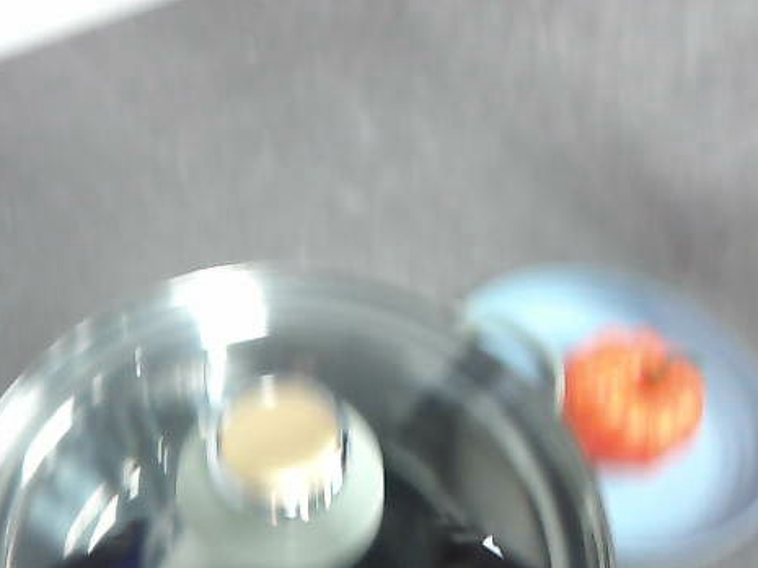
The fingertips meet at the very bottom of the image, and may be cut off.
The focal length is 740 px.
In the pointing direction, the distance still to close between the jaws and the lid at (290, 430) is 9.4 centimetres.
